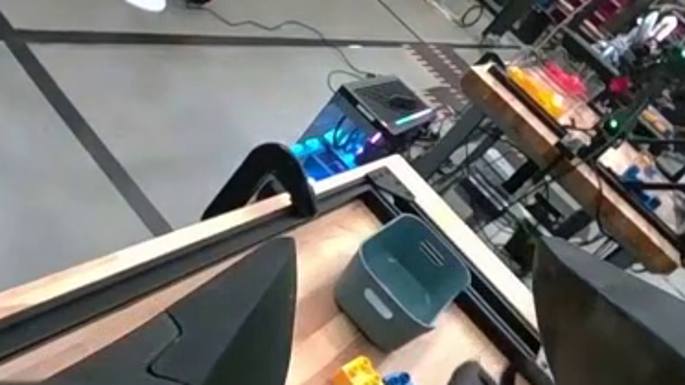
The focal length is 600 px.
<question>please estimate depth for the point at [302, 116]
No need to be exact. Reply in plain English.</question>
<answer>Looking through the camera, the point at [302, 116] is about 2719 mm away.</answer>
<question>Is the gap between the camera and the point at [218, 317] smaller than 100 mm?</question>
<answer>Yes.</answer>
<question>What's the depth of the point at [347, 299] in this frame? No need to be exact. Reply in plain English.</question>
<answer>The point at [347, 299] has a depth from the camera of 574 mm.</answer>
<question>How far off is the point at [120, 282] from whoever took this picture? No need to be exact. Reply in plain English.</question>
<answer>The camera is separated from the point at [120, 282] by 438 mm.</answer>
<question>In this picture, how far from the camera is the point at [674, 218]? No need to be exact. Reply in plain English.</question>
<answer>The point at [674, 218] appears at a camera distance of 1739 mm.</answer>
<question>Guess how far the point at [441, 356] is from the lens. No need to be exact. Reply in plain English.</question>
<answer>The camera depth at the point at [441, 356] is 627 mm.</answer>
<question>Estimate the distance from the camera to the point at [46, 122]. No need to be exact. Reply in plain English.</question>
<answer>Along the camera's viewing axis, the point at [46, 122] is 1745 mm out.</answer>
